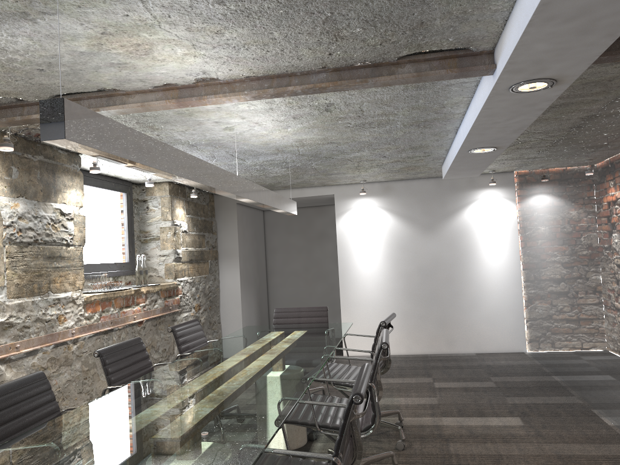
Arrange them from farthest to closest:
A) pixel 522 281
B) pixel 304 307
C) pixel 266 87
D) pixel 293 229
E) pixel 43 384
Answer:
pixel 293 229
pixel 522 281
pixel 304 307
pixel 266 87
pixel 43 384

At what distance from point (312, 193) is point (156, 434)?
5205 millimetres

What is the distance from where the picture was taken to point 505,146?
402 cm

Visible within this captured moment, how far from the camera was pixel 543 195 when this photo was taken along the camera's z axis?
203 inches

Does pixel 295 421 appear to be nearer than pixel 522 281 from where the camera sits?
Yes

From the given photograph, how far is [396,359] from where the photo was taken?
6301 mm

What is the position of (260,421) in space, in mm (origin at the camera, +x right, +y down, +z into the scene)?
(-173, 663, 1881)

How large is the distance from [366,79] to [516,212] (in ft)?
14.9

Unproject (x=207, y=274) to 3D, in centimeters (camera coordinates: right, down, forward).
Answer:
(-126, 52, 663)

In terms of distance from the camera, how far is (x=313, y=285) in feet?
26.8

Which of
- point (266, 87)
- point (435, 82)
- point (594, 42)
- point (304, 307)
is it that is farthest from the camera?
point (304, 307)

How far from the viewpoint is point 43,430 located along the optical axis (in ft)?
6.30

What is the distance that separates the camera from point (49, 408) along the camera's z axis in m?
2.31

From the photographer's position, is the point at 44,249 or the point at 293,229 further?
the point at 293,229

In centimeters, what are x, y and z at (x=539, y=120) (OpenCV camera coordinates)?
(163, -80, 381)

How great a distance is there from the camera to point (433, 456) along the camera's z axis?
3.31 m

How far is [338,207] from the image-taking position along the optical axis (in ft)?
22.2

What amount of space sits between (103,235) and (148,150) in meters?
3.47

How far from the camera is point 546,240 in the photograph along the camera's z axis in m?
5.15

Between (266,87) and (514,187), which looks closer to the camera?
(266,87)

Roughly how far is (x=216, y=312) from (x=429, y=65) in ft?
16.6

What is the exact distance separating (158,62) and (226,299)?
16.3 feet

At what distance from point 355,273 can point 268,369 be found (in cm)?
403
